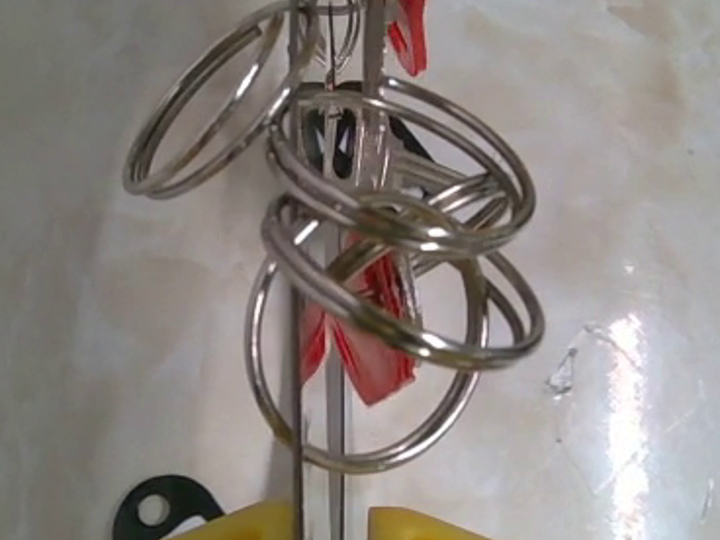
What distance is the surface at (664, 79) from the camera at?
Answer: 22.1 centimeters.
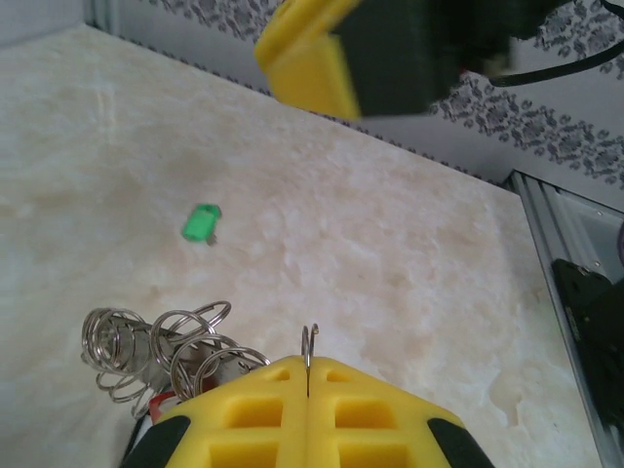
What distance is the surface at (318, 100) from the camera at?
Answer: 15.8 centimeters.
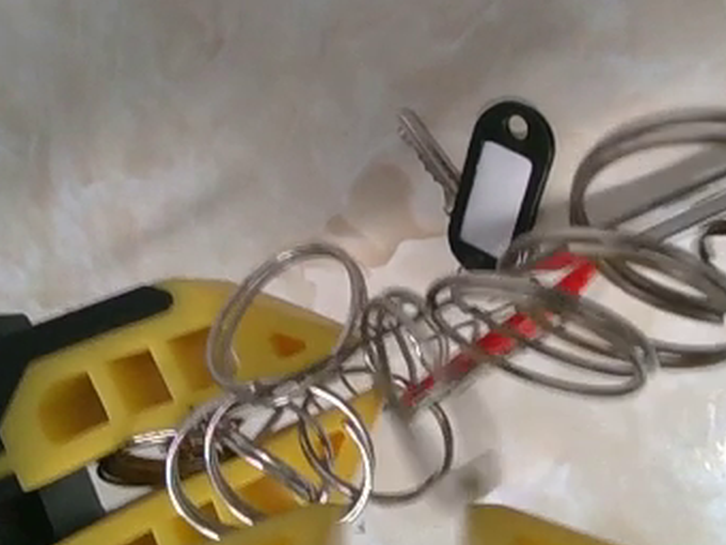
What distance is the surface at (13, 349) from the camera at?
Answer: 14.3 centimeters.
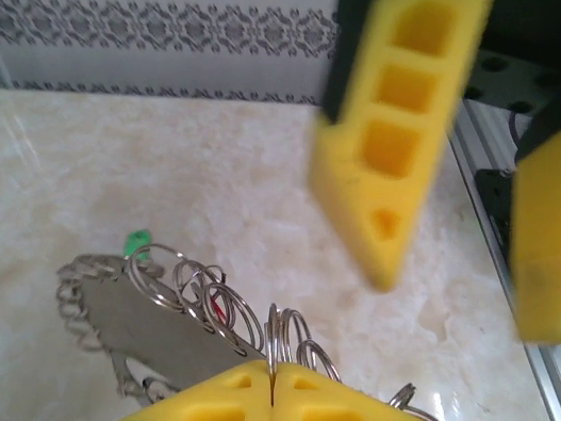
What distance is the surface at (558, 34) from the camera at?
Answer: 11.2 centimeters.
